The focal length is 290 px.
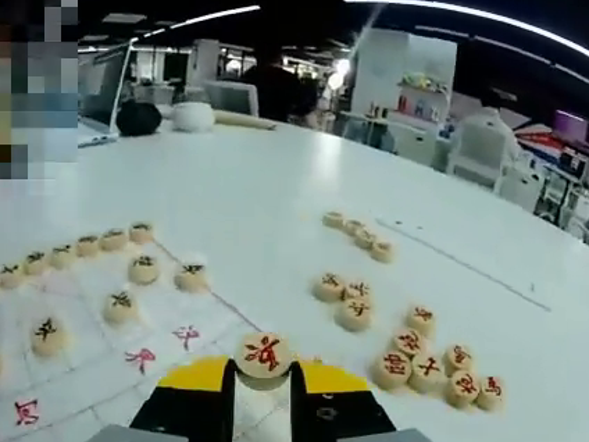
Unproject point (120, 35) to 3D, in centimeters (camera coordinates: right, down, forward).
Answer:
(-332.8, -374.4, 418.0)

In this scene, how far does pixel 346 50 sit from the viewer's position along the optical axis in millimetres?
4476

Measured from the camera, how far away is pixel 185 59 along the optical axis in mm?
4528

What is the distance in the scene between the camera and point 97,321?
0.541 feet

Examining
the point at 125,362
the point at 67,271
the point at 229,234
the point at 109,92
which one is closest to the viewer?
the point at 125,362

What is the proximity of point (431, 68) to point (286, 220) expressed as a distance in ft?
13.282

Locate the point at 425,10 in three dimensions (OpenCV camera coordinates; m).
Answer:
(2.161, -3.247, 3.361)

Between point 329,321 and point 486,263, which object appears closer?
point 329,321

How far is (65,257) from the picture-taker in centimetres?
20.3

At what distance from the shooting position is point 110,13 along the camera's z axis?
3.630m

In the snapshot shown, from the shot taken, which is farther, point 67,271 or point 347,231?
point 347,231

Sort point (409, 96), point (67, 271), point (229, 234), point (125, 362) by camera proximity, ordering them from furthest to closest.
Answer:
point (409, 96) → point (229, 234) → point (67, 271) → point (125, 362)

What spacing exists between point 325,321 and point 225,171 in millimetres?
364

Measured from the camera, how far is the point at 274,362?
0.113 m

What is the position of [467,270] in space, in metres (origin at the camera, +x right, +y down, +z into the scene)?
(0.222, 0.061, 0.324)

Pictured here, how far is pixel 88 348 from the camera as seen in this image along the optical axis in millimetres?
143

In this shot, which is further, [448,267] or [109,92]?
[109,92]

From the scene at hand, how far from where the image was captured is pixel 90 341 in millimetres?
149

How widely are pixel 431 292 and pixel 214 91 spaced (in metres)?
1.661

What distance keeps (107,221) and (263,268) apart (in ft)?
0.625

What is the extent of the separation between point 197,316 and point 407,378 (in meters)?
0.154

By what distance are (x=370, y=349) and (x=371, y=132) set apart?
384.6 cm

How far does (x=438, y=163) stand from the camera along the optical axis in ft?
9.018
